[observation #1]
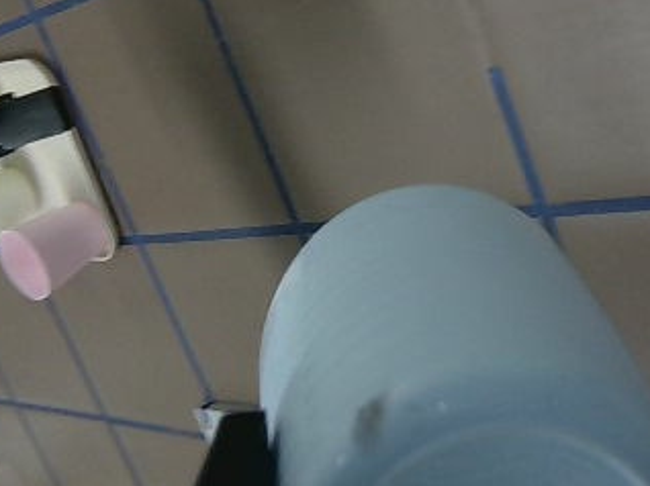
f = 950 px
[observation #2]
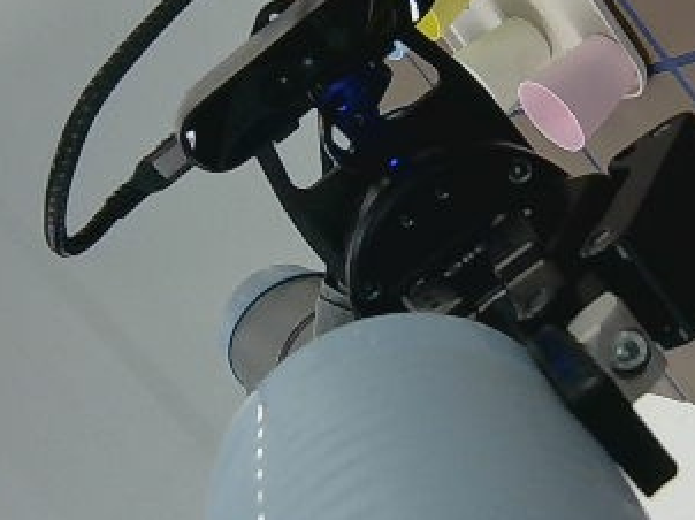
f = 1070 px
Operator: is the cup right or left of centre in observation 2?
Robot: right
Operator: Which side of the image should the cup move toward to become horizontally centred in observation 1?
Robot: right
